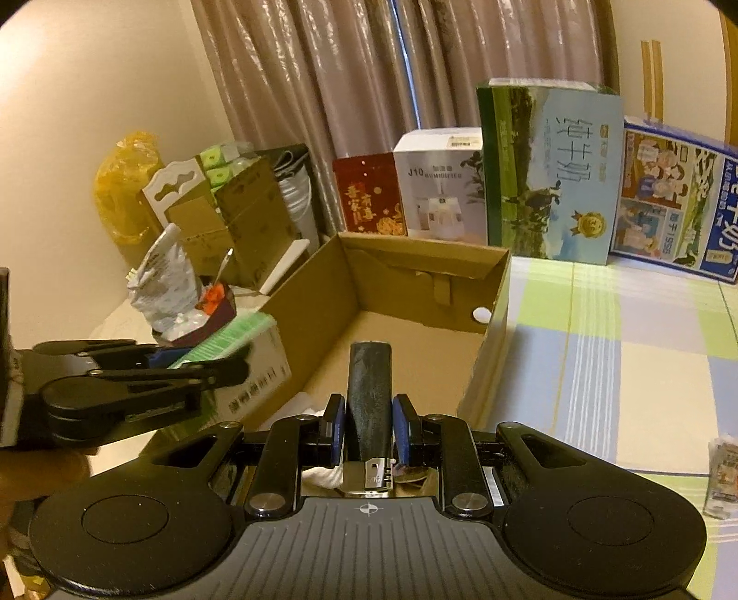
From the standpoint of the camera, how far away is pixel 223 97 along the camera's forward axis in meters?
1.445

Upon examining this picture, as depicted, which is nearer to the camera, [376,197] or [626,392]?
[626,392]

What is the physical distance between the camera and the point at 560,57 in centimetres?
85.1

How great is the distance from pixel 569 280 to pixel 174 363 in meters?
0.502

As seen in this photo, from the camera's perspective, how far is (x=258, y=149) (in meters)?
1.670

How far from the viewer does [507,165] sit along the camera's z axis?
418 mm

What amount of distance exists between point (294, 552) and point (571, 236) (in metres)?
0.540

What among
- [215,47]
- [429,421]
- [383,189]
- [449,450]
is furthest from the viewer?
[215,47]

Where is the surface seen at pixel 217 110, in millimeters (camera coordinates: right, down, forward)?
(-829, -1146, 1507)

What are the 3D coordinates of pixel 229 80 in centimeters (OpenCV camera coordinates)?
(-72.6, -125.5, 138.5)

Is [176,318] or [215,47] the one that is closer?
[176,318]

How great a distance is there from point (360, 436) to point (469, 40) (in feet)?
4.598

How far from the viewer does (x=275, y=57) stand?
122.4 cm

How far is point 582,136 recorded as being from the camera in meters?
0.339

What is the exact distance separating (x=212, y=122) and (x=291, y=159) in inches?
26.36

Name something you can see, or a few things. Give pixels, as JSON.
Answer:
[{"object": "small packet", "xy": [722, 475]}]

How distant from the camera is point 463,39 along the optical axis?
3.064 ft

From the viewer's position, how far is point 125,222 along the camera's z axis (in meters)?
1.144
